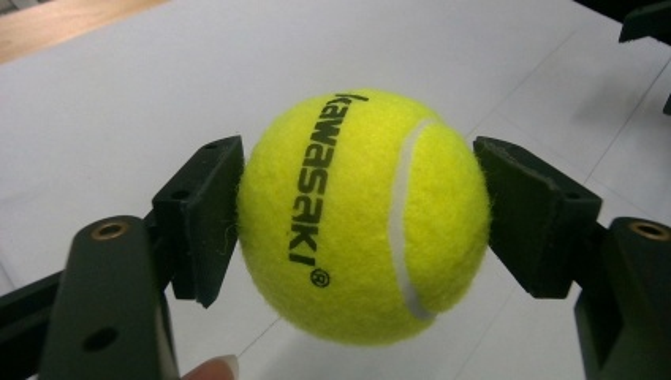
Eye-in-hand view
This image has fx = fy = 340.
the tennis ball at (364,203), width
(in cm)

6.5 cm

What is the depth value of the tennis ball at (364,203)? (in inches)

3.0 in

